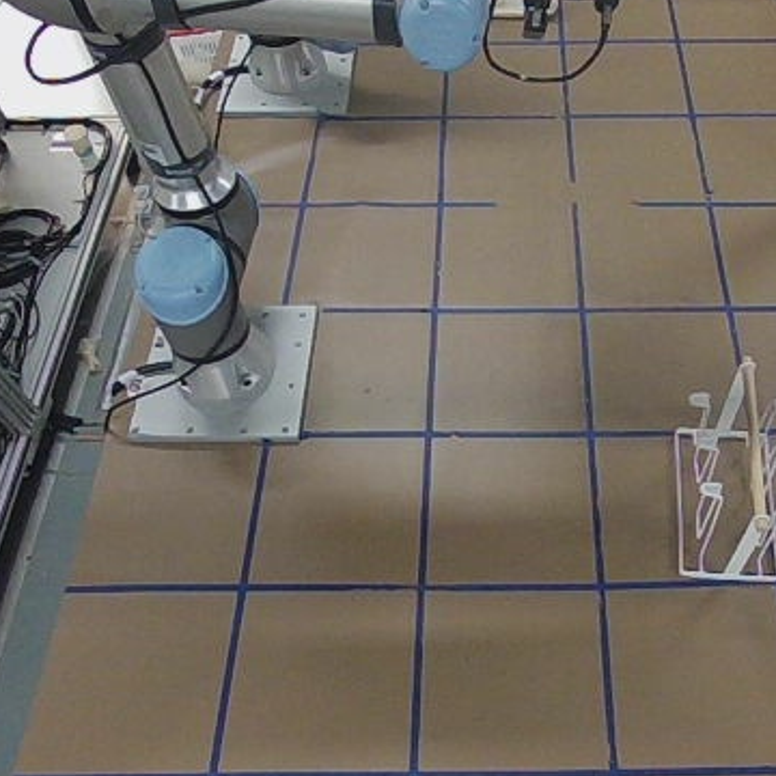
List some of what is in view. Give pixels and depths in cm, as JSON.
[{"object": "white cup rack", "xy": [731, 511], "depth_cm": 110.7}]
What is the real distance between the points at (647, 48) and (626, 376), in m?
0.842
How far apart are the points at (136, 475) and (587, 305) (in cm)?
73.8
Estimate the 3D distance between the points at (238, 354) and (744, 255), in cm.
84.2
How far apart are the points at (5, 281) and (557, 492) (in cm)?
187.3
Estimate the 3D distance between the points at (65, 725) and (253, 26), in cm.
82.0
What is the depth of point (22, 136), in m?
2.499
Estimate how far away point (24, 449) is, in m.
1.950
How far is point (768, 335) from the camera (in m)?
1.266
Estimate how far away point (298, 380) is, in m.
1.217
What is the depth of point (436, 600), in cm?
105.1
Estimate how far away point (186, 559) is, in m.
1.084
